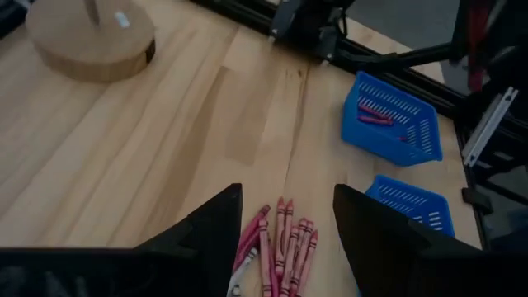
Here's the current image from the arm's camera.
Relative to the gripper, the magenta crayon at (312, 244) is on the right.
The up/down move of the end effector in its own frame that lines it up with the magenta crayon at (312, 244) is 15.9cm down.
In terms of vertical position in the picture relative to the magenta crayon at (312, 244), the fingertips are further up.
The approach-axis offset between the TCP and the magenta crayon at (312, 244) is 16.5cm.
